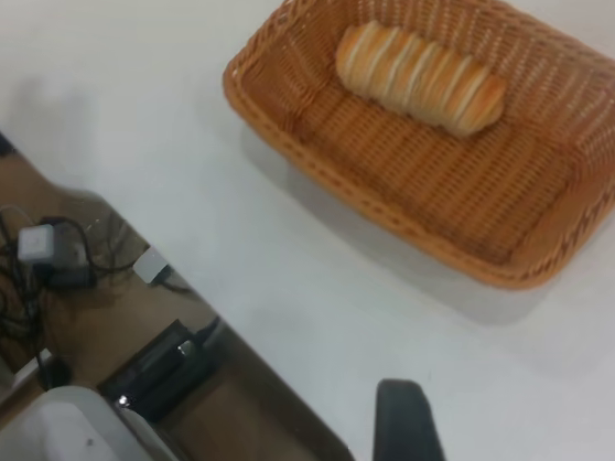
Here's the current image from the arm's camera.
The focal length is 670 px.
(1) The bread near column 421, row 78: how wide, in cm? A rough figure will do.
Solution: 6 centimeters
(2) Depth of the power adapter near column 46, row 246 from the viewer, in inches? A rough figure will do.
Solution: 56 inches
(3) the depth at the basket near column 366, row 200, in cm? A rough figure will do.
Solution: 48 centimeters
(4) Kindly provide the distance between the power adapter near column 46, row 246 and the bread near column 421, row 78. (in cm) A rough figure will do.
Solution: 107 centimeters
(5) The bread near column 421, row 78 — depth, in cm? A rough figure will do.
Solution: 54 centimeters
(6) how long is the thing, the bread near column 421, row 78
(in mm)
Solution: 145 millimeters
